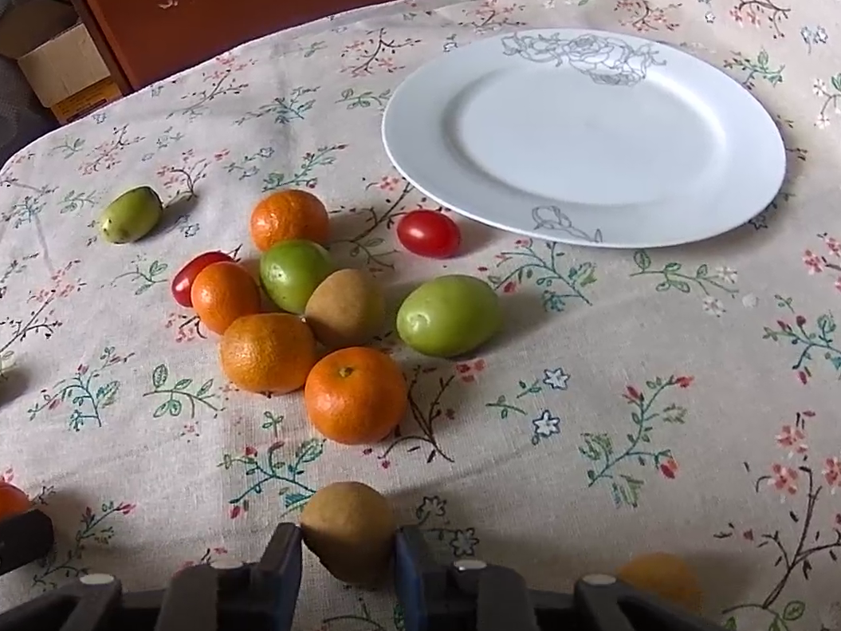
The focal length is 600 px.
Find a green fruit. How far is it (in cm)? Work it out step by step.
Position in the image: (448, 314)
Edge pixels: (397, 315), (501, 315)
Size in the image = 501 - 397 = 104 px
Physical size ≈ 3.5 cm
Depth = focal length * physical size / size in the image = 600 * 3.5 / 104 = 20.2 cm
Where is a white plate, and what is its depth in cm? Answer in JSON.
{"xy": [559, 134], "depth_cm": 25.8}
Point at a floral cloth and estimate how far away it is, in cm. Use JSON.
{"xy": [722, 400], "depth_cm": 16.8}
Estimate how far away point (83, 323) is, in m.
0.277
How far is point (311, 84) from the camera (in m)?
0.349
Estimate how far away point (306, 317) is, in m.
0.213
